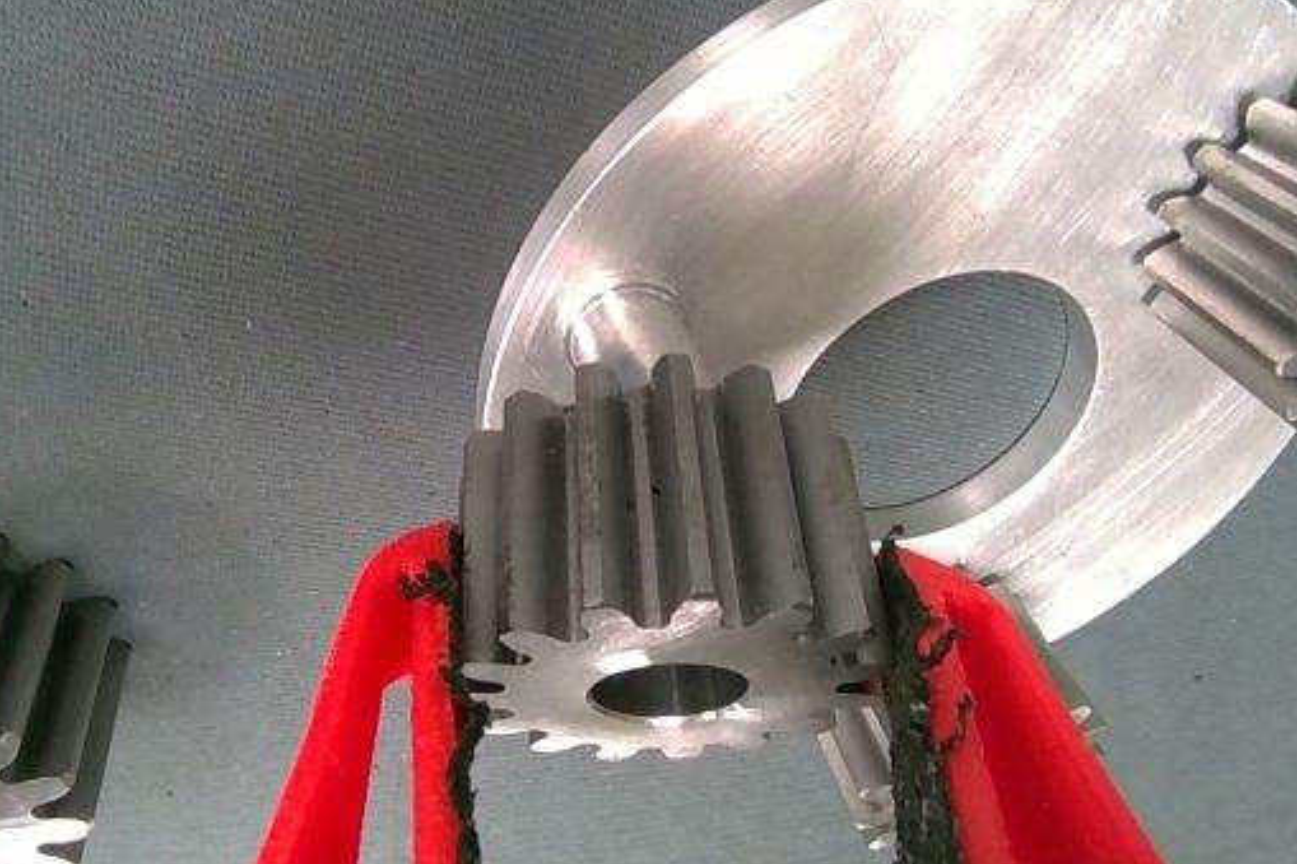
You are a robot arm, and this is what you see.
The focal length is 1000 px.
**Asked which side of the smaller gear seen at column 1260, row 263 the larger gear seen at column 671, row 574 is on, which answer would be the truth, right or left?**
left

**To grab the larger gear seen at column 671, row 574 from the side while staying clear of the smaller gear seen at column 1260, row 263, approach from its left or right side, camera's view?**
left

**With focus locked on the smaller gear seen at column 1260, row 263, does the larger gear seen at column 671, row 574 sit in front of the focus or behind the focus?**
in front of the focus

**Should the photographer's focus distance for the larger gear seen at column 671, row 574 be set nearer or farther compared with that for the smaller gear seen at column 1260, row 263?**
nearer

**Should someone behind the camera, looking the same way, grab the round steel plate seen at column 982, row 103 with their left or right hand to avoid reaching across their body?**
right

